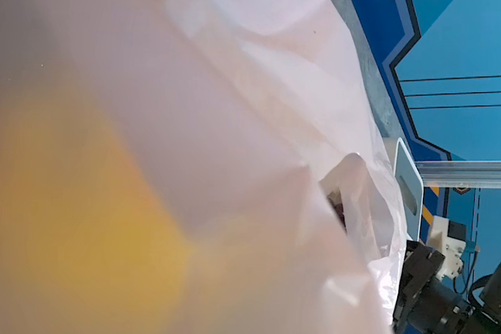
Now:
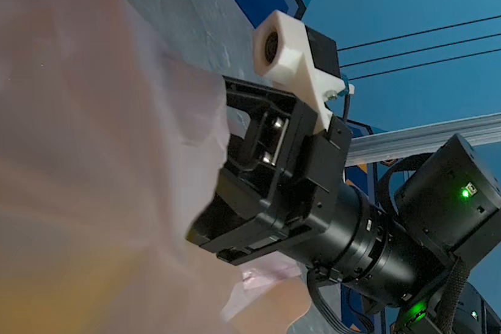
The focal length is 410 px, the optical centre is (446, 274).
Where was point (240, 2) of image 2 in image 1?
[363, 22]
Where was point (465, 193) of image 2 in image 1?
moved
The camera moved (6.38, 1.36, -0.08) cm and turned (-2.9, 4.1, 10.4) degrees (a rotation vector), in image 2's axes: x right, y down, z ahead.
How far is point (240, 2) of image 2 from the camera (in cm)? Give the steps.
In image 1: (363, 22)
Lens distortion: small, but non-square pixels can throw off triangulation
Depth: about 61.7 cm
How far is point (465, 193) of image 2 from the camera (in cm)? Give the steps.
In image 1: it moved, so can't triangulate
Depth: about 25.5 cm
